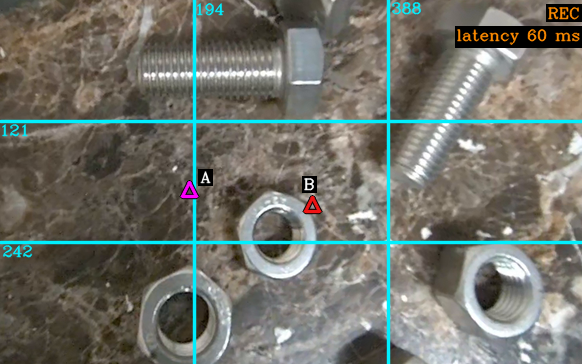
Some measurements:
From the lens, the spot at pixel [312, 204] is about 15.4 cm away.
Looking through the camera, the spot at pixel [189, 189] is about 14.3 cm away.
